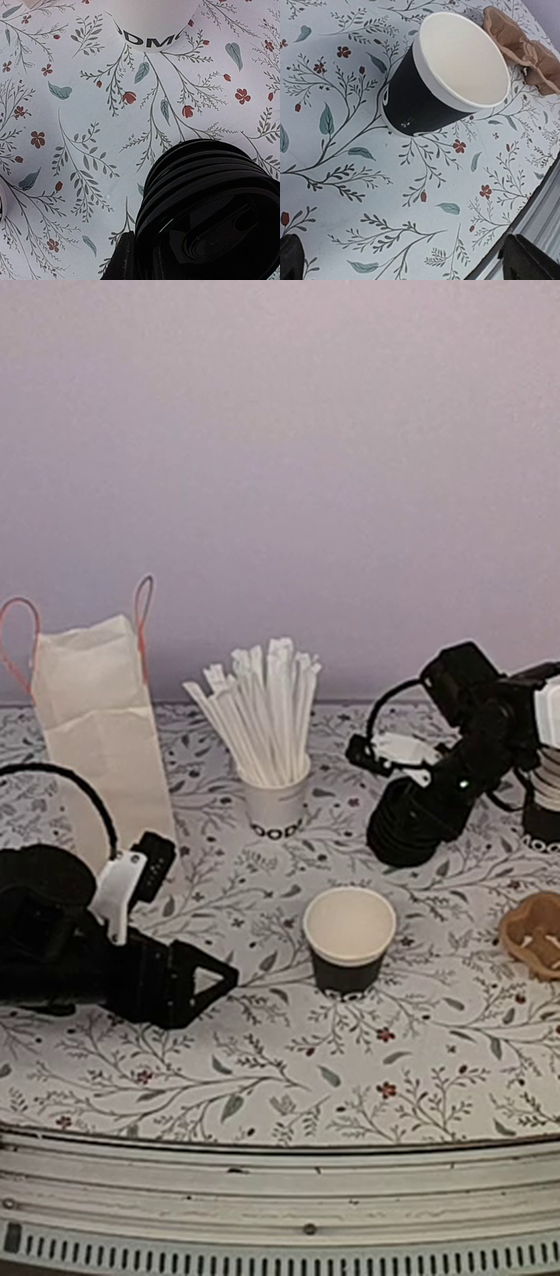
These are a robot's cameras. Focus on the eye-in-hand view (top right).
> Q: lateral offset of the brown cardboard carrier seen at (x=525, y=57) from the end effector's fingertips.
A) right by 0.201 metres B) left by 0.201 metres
A)
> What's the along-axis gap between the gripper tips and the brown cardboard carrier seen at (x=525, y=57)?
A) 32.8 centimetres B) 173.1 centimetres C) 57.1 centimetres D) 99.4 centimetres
A)
